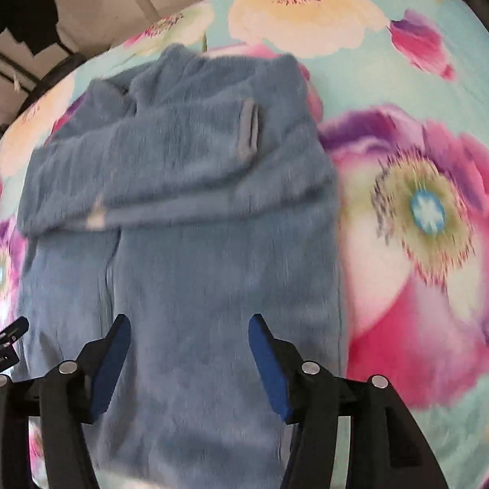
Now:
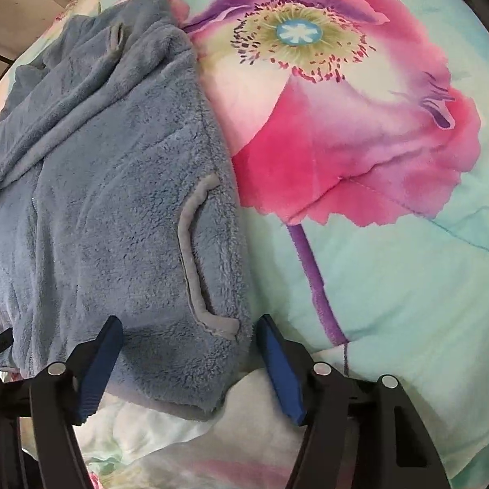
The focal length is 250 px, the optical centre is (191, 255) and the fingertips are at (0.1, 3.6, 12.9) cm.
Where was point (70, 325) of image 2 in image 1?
[151, 432]
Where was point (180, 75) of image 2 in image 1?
[326, 232]
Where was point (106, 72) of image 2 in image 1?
[236, 174]
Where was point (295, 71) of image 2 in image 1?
[416, 265]
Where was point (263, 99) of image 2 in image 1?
[386, 291]
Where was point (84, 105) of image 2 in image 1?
[199, 202]
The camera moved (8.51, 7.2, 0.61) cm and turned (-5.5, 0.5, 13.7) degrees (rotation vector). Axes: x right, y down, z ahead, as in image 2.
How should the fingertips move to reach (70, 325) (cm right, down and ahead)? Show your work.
Same point in image 1: (151, 432)
Lens distortion: too large to triangulate
Estimated depth ~ 15.5 cm
Right of the camera ~ -8.4 cm
Down from the camera ~ 4.9 cm
Offset = (right, down, depth) - fingertips = (-8.4, 4.9, 15.5) - (0.1, 3.6, 12.9) = (-8.5, 1.3, 2.6) cm
Would the fingertips close on that exact spot? no
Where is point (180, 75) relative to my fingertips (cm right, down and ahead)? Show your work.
Same point in image 1: (326, 232)
Lens distortion: too large to triangulate
Estimated depth ~ 13.6 cm
Right of the camera ~ -0.7 cm
Down from the camera ~ -12.0 cm
Offset = (right, down, depth) - fingertips = (-0.7, -12.0, 13.6) - (0.1, 3.6, 12.9) = (-0.8, -15.6, 0.7) cm
Would the fingertips close on that exact spot? no
